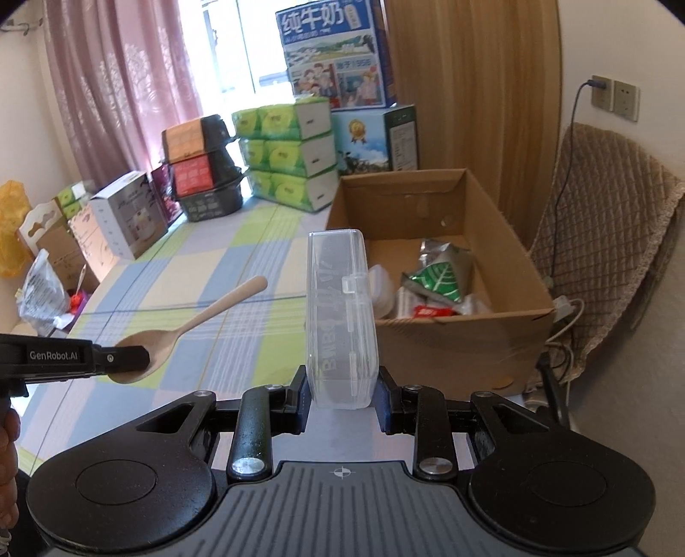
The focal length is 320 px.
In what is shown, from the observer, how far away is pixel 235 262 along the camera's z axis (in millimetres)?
597

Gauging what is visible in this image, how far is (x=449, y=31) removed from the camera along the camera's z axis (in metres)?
0.545

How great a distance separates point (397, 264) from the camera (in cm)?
51.0

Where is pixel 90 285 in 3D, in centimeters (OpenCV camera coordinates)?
(-111.1, -4.9, 109.7)

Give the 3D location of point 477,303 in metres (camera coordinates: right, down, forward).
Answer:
(0.145, 0.007, 0.322)

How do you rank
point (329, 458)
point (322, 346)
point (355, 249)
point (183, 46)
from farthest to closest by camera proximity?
point (183, 46) > point (329, 458) > point (355, 249) > point (322, 346)

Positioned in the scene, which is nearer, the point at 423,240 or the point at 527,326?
the point at 527,326

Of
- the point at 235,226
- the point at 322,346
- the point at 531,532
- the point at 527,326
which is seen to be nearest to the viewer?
the point at 531,532

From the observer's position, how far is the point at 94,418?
345 mm

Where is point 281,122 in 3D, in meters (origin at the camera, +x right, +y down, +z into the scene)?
(-0.125, -0.358, 0.584)

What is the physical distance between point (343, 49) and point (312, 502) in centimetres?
73.1

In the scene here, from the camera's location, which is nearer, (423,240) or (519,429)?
(519,429)

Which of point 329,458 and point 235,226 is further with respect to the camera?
point 235,226

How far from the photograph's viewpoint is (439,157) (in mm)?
776

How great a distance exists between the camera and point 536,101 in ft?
2.112

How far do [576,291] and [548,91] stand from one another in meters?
0.562

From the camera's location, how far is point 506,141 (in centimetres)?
73.4

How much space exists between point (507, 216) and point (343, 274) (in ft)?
3.120

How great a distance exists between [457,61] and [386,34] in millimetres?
190

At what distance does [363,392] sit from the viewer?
0.392ft

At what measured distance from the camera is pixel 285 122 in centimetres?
57.5

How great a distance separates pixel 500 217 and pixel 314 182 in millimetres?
424

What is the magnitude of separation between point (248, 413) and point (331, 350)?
44 millimetres
